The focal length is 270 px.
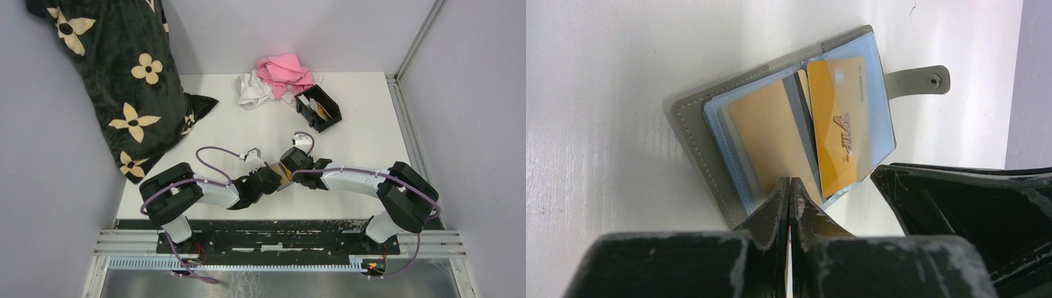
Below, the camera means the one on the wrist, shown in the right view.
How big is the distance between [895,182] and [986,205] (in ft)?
0.153

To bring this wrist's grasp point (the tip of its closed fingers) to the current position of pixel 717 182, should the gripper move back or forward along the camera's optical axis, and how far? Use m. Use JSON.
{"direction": "back", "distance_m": 0.019}

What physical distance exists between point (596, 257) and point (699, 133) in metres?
0.096

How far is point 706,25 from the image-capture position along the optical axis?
4.90 inches

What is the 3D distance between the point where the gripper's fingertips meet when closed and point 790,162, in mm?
11

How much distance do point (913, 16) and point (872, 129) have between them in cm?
12.5

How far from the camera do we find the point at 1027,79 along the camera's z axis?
50.7 centimetres

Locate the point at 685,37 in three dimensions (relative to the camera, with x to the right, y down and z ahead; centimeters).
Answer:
(-4.8, -5.0, 11.9)

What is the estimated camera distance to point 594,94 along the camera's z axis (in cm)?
10.0

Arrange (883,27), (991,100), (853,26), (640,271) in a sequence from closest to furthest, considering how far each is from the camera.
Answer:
(640,271) < (853,26) < (883,27) < (991,100)

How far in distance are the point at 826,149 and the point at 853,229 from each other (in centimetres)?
8.0

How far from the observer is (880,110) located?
0.200m

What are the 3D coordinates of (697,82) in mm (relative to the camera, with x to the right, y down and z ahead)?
(-44, -32, 124)

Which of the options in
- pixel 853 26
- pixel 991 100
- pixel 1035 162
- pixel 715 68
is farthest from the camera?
pixel 1035 162

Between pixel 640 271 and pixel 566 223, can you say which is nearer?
pixel 640 271

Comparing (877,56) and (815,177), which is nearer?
(815,177)

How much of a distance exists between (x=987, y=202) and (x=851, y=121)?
0.289ft

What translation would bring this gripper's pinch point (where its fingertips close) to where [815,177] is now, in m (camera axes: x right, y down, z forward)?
(0.015, -0.002, 0.016)

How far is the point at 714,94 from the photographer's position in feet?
0.410

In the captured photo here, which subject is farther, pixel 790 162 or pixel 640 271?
pixel 790 162

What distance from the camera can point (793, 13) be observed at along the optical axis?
0.508ft

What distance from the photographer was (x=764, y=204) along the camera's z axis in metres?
0.102

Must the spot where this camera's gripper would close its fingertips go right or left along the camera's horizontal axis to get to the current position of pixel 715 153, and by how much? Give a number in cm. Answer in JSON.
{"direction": "left", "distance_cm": 3.5}

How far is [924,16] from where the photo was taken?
9.91 inches

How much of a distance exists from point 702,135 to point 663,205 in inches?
1.39

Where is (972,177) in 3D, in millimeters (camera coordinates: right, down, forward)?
(85, 13, 126)

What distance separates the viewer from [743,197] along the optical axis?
0.136 meters
